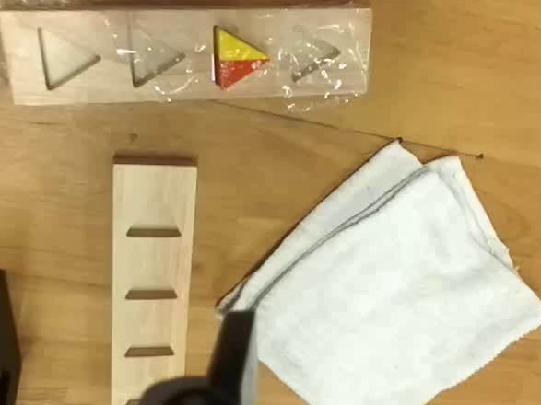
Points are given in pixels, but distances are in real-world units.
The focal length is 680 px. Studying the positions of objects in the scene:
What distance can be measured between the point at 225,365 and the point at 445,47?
37.9 cm

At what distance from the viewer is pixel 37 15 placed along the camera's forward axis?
38.5 centimetres

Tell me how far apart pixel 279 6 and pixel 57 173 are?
0.173 meters

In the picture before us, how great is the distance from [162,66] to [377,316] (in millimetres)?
259

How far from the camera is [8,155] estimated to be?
42.7 centimetres

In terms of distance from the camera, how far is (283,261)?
49.8cm

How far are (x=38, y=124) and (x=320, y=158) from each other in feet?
0.599

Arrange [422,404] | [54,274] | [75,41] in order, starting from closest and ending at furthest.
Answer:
[75,41] → [54,274] → [422,404]

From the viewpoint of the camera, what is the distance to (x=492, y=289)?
1.791 ft

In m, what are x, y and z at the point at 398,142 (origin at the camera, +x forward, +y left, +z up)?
(0.479, -0.092, 0.043)

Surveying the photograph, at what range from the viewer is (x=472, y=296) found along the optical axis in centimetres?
54.6

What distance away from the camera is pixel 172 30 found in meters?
0.401

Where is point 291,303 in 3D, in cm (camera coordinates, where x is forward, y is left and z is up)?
(51.2, -1.6, -7.7)

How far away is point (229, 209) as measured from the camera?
474 millimetres

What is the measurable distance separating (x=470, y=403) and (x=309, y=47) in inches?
14.60

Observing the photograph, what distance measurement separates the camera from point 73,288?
472mm

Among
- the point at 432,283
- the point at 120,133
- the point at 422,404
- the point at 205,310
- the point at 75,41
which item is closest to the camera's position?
the point at 75,41

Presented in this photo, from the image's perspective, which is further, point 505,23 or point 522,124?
point 522,124

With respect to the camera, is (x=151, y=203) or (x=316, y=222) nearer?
(x=151, y=203)

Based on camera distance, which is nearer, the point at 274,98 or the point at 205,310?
the point at 274,98

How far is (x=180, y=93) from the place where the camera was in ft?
1.376

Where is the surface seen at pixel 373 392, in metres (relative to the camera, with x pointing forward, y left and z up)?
(0.563, -0.088, -0.163)

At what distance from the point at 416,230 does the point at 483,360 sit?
0.152 m
